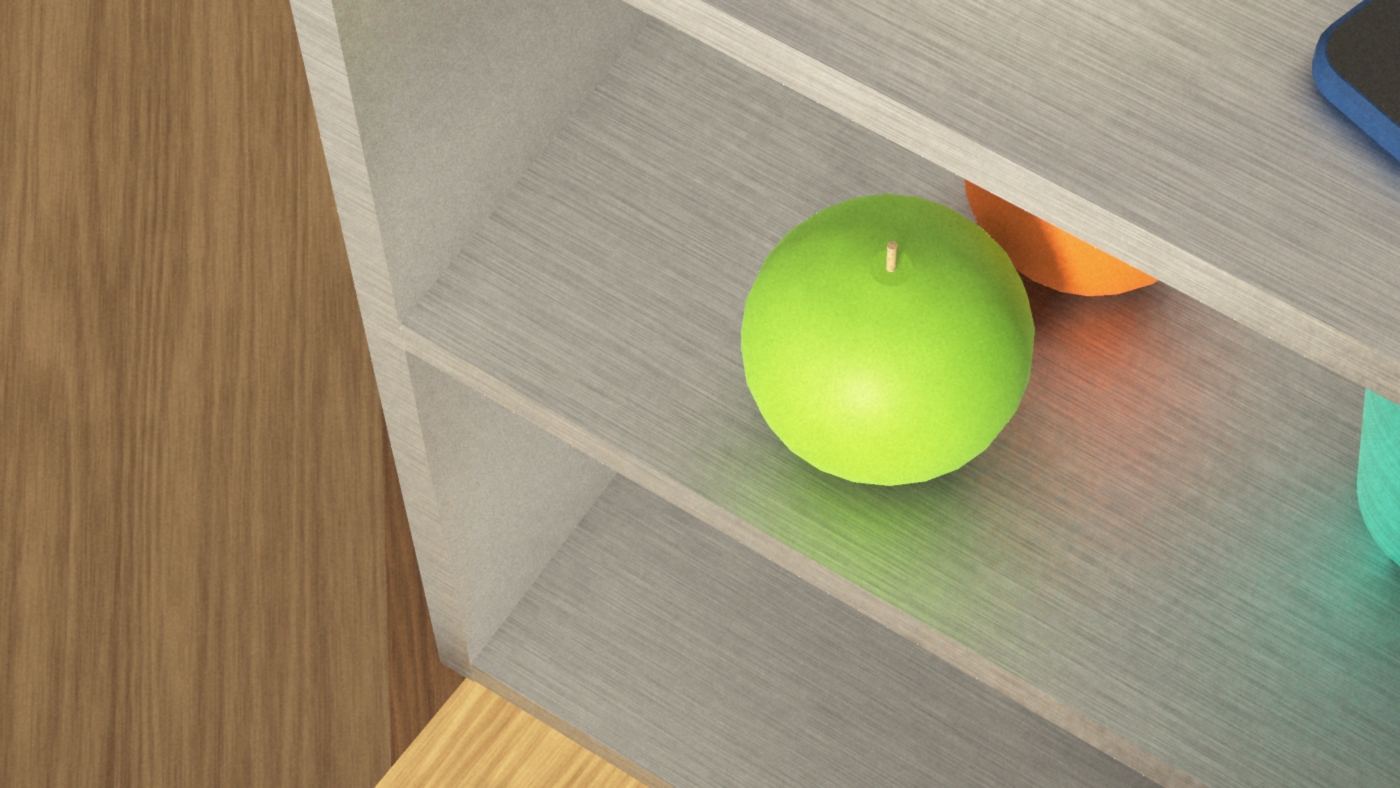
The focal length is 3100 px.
Compute the depth of the point at (x=567, y=690) in camera coordinates. In m, please. Digits only. -> 1.019
Compute the depth of the point at (x=166, y=108) in camera coordinates. In m, please. Digits only. -> 2.245
Compute the depth of the point at (x=1000, y=35) in camera coordinates. In m, please. Digits only. -> 0.613
Compute the depth of the point at (x=712, y=469) in camera coordinates. In m, please. Digits only. -> 0.812
